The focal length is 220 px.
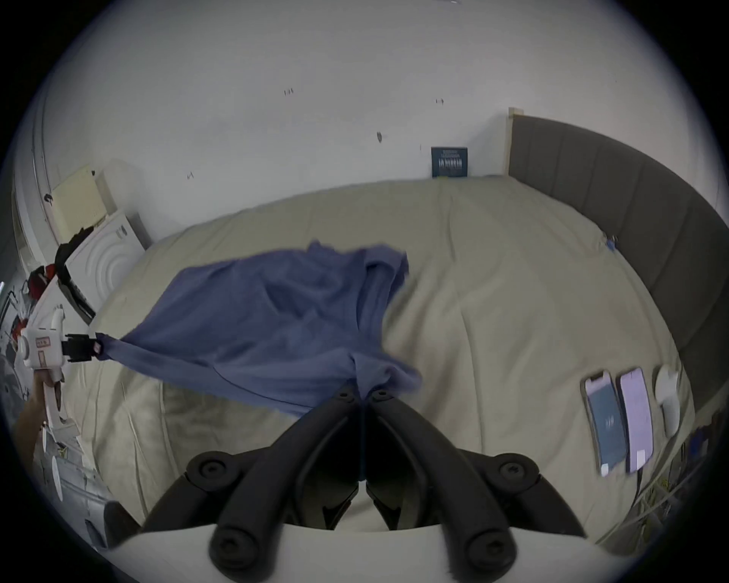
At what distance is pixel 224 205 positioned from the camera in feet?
2.993

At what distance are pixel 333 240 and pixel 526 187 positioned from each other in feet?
2.398

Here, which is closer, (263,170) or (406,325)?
(406,325)

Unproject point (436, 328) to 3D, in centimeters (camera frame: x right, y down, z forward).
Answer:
(9.7, 4.9, 27.7)

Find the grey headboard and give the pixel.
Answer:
(615,185)

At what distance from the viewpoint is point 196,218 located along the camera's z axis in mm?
942

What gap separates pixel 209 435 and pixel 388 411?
0.904 ft

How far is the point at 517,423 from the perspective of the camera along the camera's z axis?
0.170 m

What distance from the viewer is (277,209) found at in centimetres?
72.7

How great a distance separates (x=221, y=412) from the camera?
213 millimetres

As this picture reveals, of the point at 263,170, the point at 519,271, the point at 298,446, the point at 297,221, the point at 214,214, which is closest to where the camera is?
the point at 298,446

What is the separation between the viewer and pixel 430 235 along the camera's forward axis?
43.5 cm

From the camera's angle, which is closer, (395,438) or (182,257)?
(395,438)

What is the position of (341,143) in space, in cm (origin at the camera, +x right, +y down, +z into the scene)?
(-10.1, -63.0, 77.6)

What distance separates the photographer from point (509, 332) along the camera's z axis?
251 mm

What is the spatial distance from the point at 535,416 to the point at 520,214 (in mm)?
507

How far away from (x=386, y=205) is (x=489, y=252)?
0.328 metres

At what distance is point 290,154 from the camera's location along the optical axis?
0.788 metres
